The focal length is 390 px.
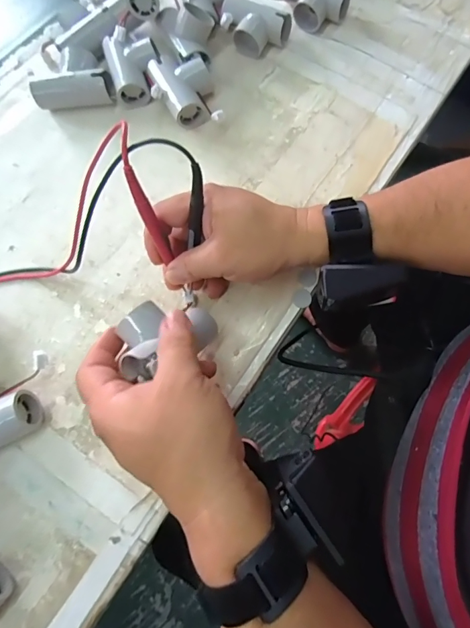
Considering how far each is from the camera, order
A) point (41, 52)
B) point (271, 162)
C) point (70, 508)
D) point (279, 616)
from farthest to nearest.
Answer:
point (41, 52) → point (271, 162) → point (70, 508) → point (279, 616)

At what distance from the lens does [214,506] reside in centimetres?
24.8

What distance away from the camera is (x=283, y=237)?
296mm

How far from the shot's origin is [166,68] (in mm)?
402

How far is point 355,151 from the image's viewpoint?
0.380 m

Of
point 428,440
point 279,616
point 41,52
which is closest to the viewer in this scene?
point 279,616

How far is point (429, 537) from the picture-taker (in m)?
0.275

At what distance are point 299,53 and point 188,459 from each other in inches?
17.08

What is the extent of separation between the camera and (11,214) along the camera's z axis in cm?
43.1

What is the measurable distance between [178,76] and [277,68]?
0.114 m

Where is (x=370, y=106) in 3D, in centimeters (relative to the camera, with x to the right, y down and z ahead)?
(15.3, -23.3, 38.9)

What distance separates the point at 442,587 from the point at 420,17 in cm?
56.6

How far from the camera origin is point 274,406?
41.79 inches

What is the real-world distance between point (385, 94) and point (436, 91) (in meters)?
0.061

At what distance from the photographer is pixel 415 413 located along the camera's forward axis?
0.334 metres

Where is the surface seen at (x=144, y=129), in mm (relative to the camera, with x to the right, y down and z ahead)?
(-91, -204, 431)

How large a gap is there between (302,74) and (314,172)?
13.0 centimetres

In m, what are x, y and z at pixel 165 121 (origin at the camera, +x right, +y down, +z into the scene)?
(-0.068, -0.212, 0.425)

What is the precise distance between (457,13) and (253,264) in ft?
1.394

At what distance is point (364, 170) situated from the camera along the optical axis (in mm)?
374

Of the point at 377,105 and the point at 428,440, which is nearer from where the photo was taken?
the point at 428,440

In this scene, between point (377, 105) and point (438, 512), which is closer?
point (438, 512)

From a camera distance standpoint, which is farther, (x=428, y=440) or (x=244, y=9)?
(x=244, y=9)
